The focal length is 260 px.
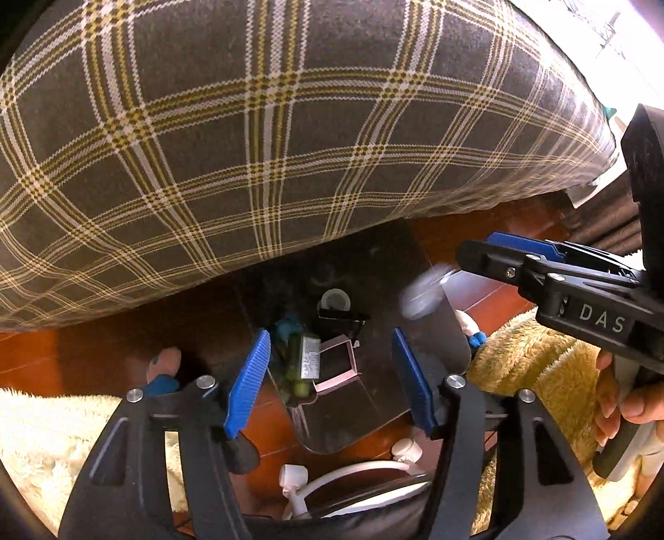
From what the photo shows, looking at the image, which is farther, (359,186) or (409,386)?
(359,186)

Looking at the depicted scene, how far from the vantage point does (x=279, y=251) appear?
16.8cm

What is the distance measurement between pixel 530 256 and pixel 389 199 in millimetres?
85

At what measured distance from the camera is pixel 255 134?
6.9 centimetres

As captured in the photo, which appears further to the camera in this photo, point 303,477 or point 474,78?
point 303,477

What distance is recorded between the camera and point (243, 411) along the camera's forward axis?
3.03 inches

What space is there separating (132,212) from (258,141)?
0.056 m

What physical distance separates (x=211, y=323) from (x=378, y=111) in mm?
365

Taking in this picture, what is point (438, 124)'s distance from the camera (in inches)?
3.40

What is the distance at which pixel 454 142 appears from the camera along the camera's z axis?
0.331 ft

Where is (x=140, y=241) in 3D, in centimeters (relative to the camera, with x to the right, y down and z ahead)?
(-8.9, -1.2, 9.4)

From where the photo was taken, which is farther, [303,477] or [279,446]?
[279,446]

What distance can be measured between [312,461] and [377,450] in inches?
4.54

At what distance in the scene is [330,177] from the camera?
4.17 inches

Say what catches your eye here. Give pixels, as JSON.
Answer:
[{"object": "fluffy cream rug", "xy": [531, 366]}, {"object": "green bottle", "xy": [301, 362]}, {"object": "black square bin", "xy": [342, 317]}, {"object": "pink-edged box", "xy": [336, 364]}]

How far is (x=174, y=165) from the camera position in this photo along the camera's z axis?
66 millimetres

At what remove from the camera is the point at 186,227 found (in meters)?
0.102

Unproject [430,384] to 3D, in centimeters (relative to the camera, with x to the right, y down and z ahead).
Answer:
(3.4, 4.1, 7.9)
